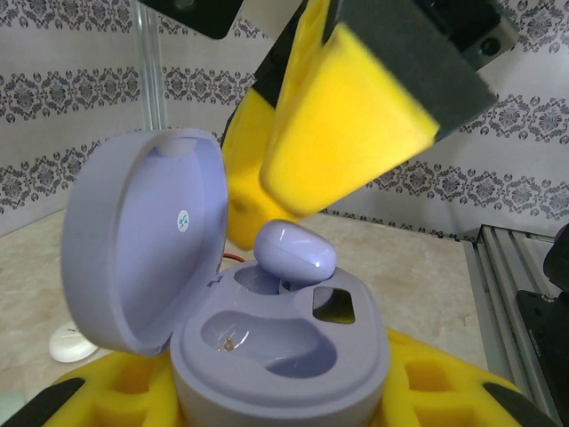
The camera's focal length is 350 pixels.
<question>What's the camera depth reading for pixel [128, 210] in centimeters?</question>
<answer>6.3cm.</answer>
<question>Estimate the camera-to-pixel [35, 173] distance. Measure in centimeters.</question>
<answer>59.0cm.</answer>
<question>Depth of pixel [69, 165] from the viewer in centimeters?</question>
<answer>65.0cm.</answer>
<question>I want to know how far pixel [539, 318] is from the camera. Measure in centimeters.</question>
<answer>42.6cm.</answer>
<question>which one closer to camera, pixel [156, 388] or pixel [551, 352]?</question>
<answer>Pixel [156, 388].</answer>
